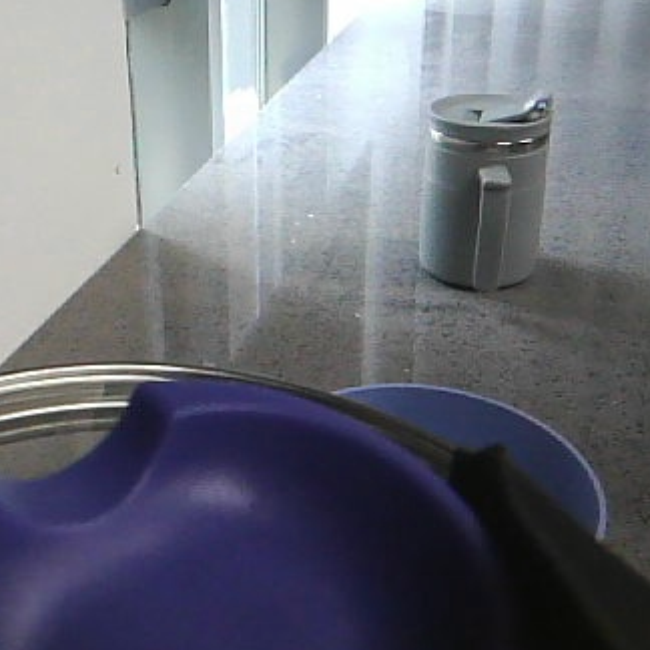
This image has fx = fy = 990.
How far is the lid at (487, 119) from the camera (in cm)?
65.2
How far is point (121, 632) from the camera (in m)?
0.088
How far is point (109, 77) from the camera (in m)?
0.717
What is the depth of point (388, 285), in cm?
71.6
